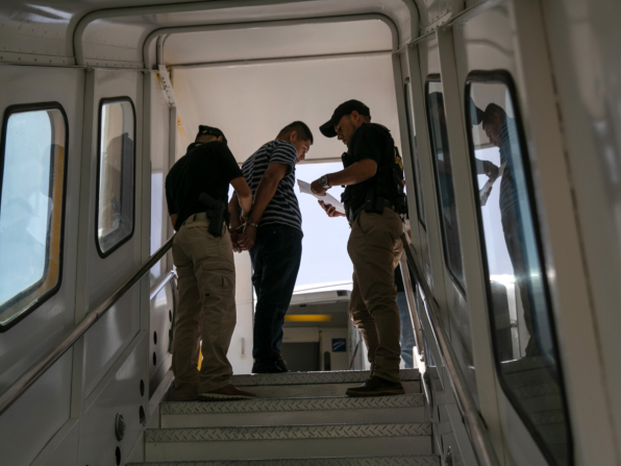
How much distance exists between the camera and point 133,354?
3.51m

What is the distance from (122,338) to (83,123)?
1.21 meters

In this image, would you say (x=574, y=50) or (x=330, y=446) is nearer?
(x=574, y=50)

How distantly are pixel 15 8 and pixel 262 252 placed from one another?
2.23m

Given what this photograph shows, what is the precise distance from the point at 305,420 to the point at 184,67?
3146 mm

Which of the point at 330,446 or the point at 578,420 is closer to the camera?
the point at 578,420

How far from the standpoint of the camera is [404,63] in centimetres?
381

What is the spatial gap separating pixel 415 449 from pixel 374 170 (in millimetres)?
1570

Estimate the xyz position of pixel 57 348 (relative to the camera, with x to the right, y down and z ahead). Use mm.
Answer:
(-1041, 477, 2458)

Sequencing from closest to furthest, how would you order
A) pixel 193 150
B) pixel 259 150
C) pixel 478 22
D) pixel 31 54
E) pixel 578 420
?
1. pixel 578 420
2. pixel 478 22
3. pixel 31 54
4. pixel 193 150
5. pixel 259 150

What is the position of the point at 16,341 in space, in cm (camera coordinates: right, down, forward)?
(-117, 43, 235)

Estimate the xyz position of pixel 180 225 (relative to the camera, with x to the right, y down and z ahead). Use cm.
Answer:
(-82, -5, 381)

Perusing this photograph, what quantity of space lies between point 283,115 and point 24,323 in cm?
396

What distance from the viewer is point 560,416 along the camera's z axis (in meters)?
1.58

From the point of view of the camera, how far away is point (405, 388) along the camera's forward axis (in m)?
3.94

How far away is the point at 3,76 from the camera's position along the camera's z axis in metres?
2.36

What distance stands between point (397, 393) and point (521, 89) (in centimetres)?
225

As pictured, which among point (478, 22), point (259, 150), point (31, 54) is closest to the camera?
point (478, 22)

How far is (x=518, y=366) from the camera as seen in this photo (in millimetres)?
1959

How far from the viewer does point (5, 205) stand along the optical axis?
2.36 m

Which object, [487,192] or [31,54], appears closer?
[487,192]

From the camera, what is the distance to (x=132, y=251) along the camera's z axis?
3.74 meters

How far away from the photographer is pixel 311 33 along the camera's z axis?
490 cm
